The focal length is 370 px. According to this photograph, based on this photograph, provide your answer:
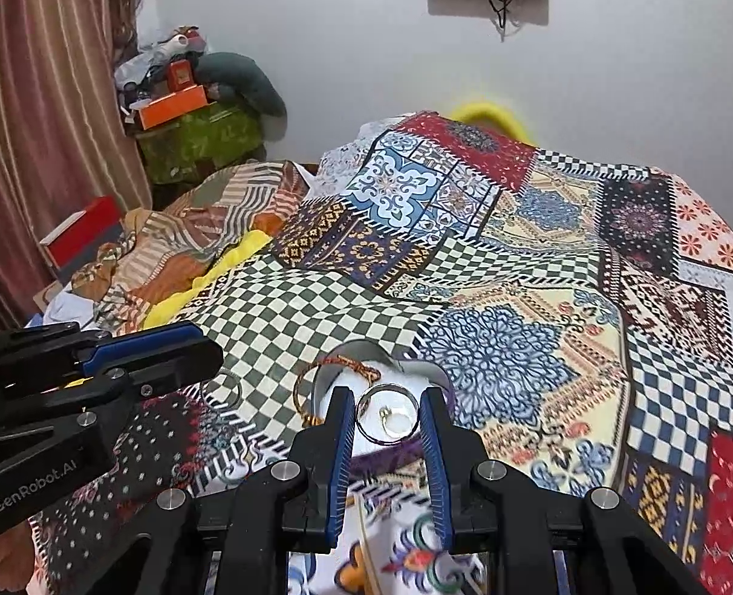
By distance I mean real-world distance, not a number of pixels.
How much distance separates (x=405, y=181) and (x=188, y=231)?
0.637 meters

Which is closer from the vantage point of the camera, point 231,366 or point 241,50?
point 231,366

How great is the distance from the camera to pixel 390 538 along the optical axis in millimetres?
172

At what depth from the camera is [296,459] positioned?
0.085 meters

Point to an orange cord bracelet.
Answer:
(333,371)

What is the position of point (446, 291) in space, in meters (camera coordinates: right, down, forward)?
(0.084, -0.007, 0.387)

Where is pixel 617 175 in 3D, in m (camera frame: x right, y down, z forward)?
(0.473, -0.238, 0.567)

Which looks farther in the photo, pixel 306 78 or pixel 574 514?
pixel 306 78

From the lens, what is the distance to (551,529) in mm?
59

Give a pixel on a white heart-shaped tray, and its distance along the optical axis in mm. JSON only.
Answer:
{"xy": [403, 371], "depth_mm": 270}

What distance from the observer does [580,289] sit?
317 millimetres

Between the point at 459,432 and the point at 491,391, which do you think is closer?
the point at 459,432

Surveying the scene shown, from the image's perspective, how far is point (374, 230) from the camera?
1.627 ft

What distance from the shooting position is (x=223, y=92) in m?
1.311

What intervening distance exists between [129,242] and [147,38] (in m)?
1.473

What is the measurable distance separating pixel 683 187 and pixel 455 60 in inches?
36.83

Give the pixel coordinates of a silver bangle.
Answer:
(387, 413)

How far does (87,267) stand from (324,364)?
854 millimetres

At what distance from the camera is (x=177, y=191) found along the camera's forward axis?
5.049ft

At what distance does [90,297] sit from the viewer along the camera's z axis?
0.675 metres
